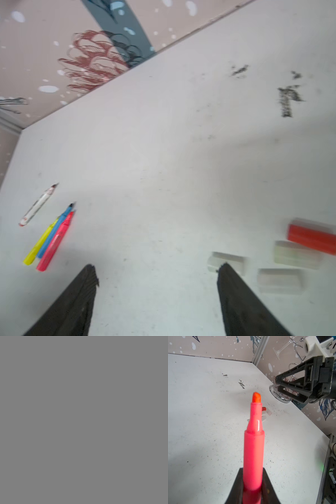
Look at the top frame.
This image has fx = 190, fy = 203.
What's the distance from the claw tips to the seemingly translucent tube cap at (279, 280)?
16.4 cm
